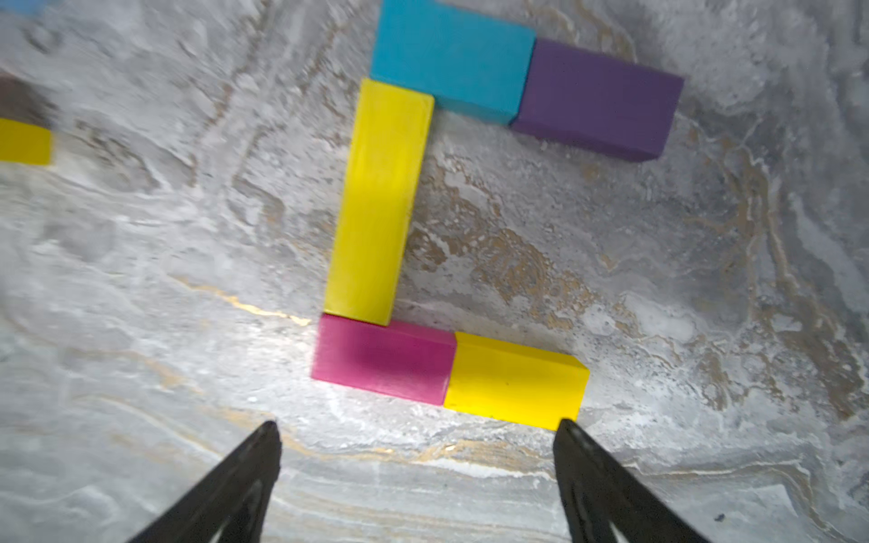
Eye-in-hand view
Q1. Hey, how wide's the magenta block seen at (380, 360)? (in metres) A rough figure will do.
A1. ~0.03 m

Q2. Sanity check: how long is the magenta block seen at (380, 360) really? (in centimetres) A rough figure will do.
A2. ~6 cm

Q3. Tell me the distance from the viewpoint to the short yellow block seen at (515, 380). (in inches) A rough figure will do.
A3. ~5 in

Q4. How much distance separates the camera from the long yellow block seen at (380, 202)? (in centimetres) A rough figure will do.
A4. ~12 cm

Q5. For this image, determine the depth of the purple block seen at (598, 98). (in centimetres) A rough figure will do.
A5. ~12 cm

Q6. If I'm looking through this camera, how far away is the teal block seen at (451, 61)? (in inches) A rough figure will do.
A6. ~5 in

